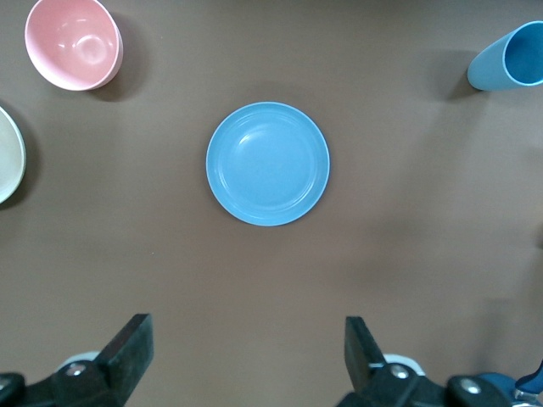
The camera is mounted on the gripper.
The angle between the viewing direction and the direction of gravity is 9°.
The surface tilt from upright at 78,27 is 75°.
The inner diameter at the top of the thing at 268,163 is 18.6 centimetres.
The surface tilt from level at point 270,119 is 12°.
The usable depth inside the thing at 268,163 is 1.3 centimetres.
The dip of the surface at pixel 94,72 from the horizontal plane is 13°.
